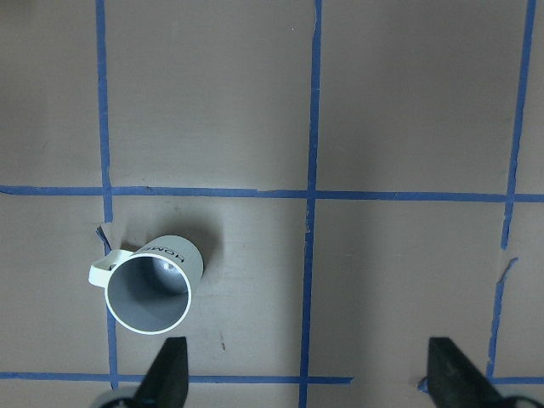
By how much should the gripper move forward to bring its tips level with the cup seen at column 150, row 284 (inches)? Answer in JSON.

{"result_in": 12}

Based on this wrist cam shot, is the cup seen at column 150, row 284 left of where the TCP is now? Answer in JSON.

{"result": true}

